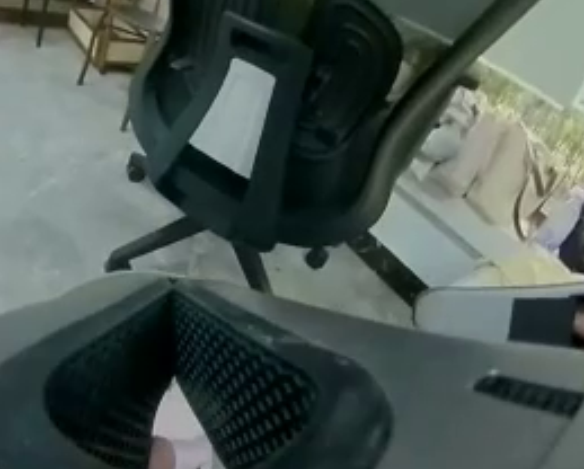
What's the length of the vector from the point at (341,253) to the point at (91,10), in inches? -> 73.7in
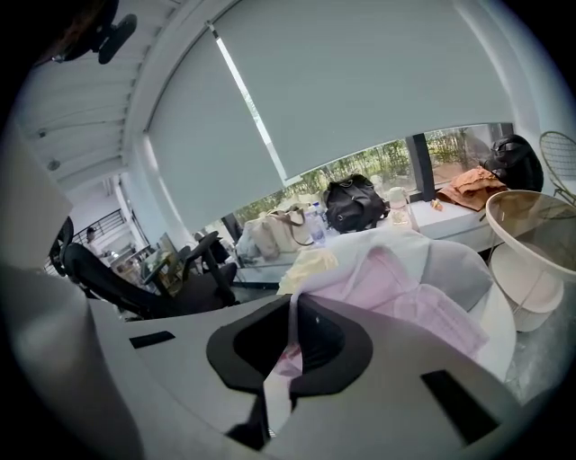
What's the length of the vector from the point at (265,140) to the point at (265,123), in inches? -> 4.3in
